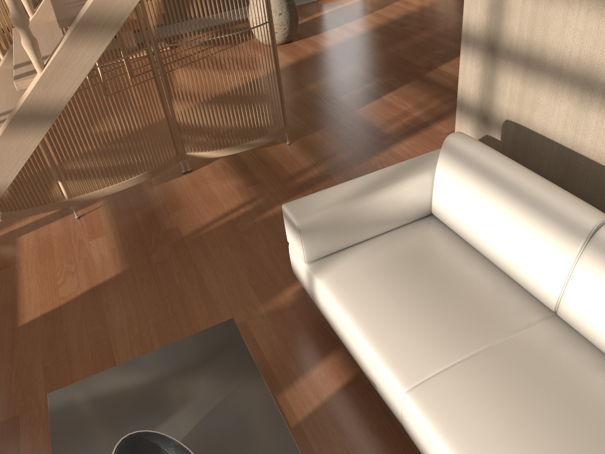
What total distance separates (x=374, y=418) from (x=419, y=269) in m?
0.58

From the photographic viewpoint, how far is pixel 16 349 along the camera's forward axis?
8.04 feet

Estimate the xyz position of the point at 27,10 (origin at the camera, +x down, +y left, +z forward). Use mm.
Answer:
(-1026, 1307, 2490)

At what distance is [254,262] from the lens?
2.76m

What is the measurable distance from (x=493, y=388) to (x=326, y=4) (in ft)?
19.7

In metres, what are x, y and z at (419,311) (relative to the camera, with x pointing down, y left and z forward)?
(0.29, -0.41, 1.83)

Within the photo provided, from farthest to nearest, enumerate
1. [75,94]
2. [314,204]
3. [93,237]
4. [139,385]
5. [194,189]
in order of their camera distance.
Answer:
[194,189] > [93,237] > [75,94] > [314,204] > [139,385]

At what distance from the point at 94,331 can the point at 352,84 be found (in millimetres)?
2996

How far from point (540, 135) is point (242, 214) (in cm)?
167

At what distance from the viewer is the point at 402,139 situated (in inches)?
143

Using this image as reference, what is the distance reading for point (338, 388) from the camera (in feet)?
6.84

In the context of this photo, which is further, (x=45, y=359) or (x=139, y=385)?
(x=45, y=359)

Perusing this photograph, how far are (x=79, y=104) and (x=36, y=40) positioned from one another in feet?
4.07

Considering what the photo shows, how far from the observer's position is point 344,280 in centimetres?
201

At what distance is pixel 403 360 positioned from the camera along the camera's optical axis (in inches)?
66.4

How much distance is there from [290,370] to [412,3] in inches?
211

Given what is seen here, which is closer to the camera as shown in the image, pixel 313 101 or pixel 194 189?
pixel 194 189

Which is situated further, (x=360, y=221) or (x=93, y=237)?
(x=93, y=237)

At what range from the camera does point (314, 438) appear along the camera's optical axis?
75.8 inches

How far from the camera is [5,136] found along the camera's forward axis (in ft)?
6.07

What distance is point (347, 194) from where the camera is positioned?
7.00ft

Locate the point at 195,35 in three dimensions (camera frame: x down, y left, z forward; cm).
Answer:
(-224, 126, 615)

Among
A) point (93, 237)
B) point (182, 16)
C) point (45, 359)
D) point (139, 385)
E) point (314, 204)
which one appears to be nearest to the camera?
point (139, 385)
